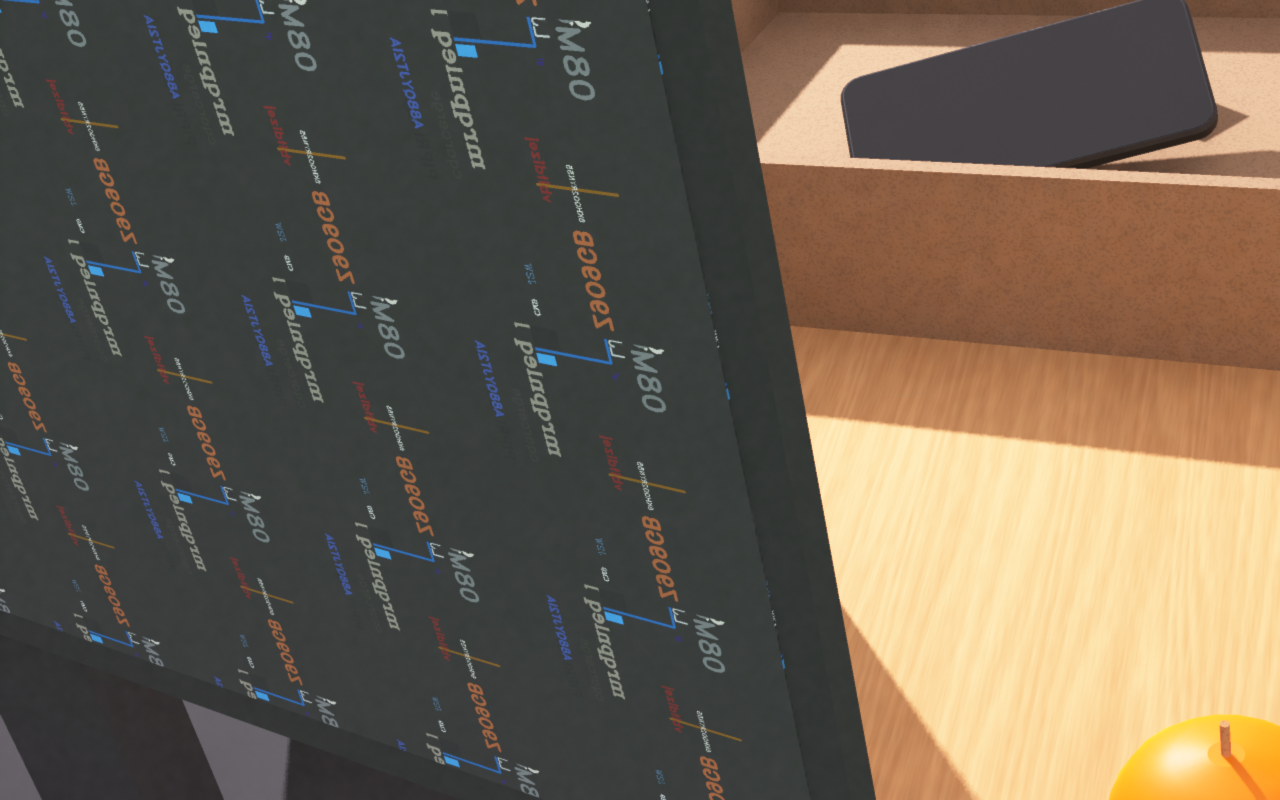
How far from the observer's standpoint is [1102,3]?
1.01 meters

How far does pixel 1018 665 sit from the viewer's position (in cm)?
63.3

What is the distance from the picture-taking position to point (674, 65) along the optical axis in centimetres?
30.3

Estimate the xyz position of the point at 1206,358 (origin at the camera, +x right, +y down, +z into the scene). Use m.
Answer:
(0.209, -0.015, 0.747)

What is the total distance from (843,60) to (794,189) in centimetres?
25.8

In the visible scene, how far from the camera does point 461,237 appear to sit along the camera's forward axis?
0.35 metres

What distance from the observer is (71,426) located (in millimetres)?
465

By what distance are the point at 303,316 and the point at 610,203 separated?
0.293ft

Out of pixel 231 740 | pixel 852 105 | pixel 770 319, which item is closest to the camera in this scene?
pixel 770 319

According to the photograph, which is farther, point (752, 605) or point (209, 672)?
point (209, 672)

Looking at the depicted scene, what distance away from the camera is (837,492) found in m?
0.73

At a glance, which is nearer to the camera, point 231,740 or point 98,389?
point 98,389

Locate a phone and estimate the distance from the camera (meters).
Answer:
(1043,95), 0.873 meters

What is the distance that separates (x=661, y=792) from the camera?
413mm

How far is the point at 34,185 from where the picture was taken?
41.8cm

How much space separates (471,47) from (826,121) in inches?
26.09

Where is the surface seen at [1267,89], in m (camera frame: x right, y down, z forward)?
(0.282, -0.140, 0.912)

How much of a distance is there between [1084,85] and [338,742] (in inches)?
20.36
